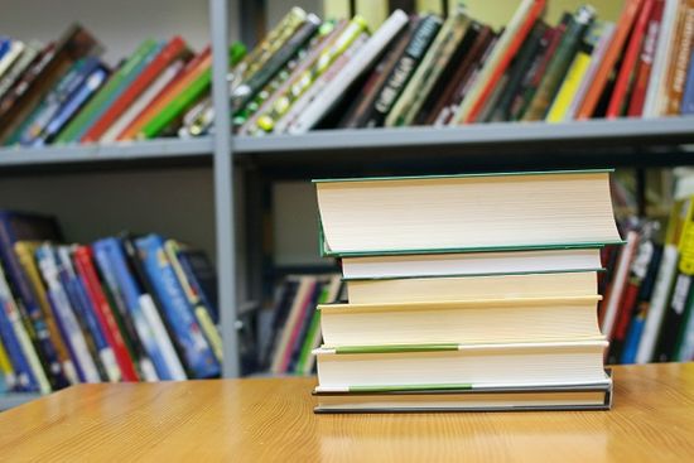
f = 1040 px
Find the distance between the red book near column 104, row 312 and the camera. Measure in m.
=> Roughly 1.43m from the viewpoint.
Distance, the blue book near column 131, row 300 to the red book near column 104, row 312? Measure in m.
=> They're about 0.04m apart.
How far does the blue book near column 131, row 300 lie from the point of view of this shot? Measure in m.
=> About 1.43m.
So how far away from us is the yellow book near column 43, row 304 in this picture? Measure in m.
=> About 1.45m.
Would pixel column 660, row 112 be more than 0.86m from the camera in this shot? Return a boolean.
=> True
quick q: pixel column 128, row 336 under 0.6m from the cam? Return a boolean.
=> False
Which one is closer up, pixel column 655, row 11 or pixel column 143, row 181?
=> Pretty sure it's pixel column 655, row 11.
